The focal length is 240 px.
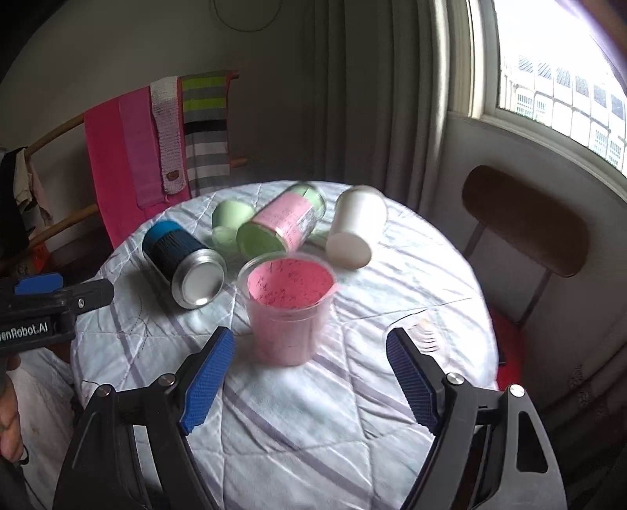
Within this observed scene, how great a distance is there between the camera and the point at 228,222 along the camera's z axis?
0.289 metres

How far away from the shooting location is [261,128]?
1.271m

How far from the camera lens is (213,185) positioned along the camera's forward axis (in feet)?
3.441

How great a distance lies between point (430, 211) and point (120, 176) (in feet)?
4.369

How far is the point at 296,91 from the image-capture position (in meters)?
1.218

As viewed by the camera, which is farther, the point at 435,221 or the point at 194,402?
the point at 435,221

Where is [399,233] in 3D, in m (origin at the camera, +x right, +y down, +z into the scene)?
(0.135, -0.053, 0.348)

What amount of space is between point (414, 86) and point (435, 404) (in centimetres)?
91.1

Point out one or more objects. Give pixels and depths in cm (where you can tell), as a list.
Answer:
- blue-and-black can (183,260): 20.3 cm
- pink cup (288,309): 14.8 cm
- round table (352,411): 15.2 cm
- green cup (229,221): 29.0 cm
- pink-labelled green jar (282,225): 25.8 cm
- brown chair (525,219)

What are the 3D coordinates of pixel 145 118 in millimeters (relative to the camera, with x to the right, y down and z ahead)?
(-724, -659, 722)

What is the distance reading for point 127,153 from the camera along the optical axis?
0.756 m

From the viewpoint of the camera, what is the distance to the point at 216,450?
12.5cm

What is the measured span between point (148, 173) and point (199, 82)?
0.477 m

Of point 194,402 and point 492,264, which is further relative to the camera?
point 492,264

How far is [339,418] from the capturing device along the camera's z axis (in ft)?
0.487

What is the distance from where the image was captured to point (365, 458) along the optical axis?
12.4 cm

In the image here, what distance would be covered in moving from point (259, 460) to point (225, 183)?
1162mm

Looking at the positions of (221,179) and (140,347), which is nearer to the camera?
(140,347)
